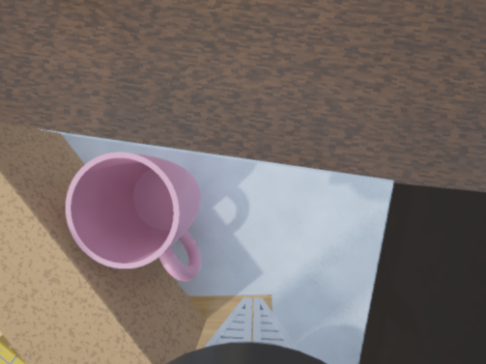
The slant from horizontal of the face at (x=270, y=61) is 0°.
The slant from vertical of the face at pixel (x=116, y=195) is 5°.
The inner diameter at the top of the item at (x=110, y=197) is 0.07 m.
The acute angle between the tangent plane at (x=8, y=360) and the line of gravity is 90°.
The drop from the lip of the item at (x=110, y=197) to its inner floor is 0.07 m.
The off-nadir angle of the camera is 5°.
